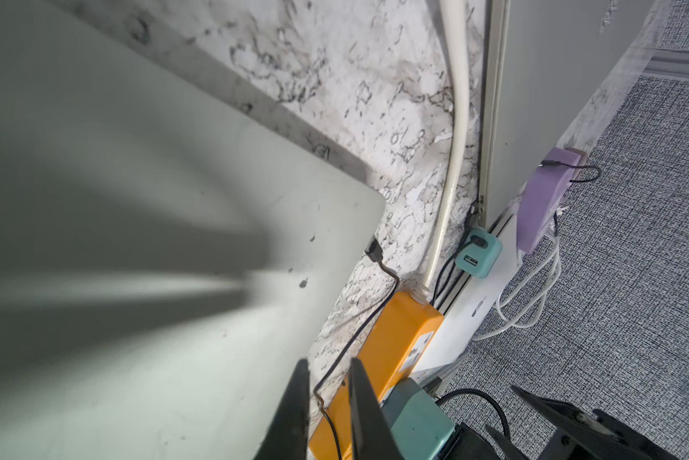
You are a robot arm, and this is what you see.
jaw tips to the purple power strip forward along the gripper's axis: 0.239 m.
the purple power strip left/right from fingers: 0.260 m to the right.
